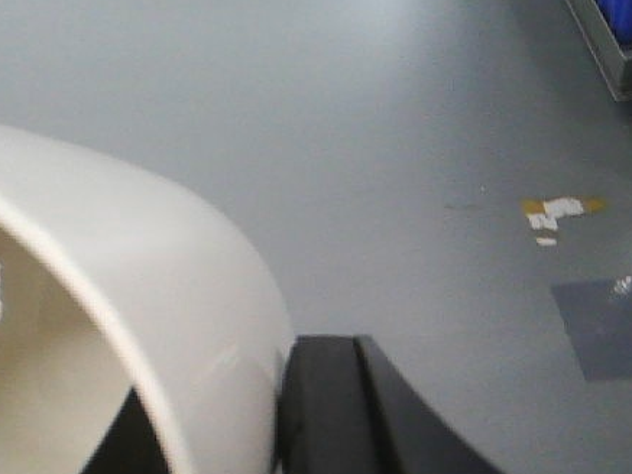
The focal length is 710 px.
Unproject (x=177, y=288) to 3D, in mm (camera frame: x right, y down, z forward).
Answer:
(-18, 7, 93)

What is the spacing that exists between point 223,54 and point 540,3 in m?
0.606

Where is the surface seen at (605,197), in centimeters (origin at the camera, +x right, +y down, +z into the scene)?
(58.6, -8.3, 151.9)

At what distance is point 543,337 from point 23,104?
1.008 meters

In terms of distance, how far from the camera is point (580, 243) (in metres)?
1.490

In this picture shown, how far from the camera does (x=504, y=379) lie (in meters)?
1.307

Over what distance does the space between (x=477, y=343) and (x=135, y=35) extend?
2.891 ft

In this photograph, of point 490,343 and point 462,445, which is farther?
point 490,343

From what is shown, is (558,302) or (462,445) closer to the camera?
(462,445)

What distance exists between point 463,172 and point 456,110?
0.443 ft

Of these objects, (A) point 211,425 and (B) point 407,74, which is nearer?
(A) point 211,425

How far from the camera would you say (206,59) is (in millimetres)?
1341

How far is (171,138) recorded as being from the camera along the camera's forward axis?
129.3 cm

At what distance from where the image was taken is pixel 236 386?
9.4 cm

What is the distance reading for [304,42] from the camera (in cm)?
135.7

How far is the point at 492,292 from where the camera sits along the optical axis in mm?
1382

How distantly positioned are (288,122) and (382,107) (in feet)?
0.580

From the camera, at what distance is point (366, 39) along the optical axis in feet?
4.440

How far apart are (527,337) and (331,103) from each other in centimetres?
54.7

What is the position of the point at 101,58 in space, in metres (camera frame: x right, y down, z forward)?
(-0.415, -0.347, 1.348)

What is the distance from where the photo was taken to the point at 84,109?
1.281m
